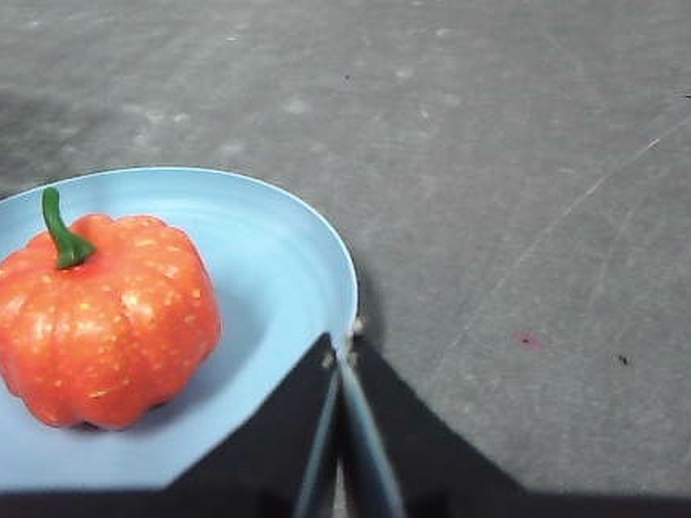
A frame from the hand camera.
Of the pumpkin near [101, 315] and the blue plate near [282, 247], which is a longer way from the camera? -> blue plate
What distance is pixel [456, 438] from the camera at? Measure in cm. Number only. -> 9.3
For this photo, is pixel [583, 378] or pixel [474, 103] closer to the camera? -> pixel [583, 378]
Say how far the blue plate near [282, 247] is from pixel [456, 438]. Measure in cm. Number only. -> 25.0
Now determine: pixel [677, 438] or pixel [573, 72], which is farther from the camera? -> pixel [573, 72]
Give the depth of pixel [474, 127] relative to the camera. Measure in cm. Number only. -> 43.8
